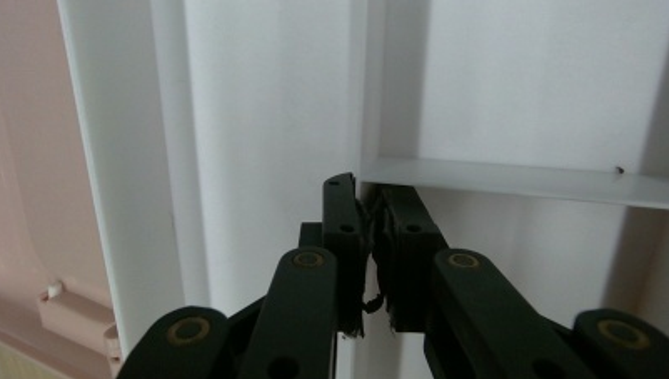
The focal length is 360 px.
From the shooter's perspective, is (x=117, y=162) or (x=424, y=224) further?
(x=117, y=162)

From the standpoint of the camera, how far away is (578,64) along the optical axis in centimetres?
8.7

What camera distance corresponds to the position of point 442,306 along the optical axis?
0.062 m

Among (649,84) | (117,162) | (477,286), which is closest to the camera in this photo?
(477,286)

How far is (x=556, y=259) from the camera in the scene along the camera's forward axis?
99 mm

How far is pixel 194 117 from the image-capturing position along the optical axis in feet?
0.402

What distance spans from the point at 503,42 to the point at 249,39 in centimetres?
7.1

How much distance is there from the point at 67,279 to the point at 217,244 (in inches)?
4.24

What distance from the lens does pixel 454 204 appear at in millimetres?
99

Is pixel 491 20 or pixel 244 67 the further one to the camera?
pixel 244 67

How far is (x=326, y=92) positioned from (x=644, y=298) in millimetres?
101

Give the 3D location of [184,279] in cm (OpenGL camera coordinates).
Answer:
(-5.6, -3.4, -13.5)

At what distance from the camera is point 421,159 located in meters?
0.098

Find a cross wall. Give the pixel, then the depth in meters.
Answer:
[524,182], 0.086 meters

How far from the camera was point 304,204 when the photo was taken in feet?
0.378

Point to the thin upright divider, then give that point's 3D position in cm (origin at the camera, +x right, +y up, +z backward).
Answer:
(367,87), at (0.9, 2.8, -9.9)

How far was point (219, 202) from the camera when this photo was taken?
5.07 inches

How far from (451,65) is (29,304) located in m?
0.239

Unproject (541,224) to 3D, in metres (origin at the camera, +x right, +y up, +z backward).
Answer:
(0.056, -0.010, -0.098)
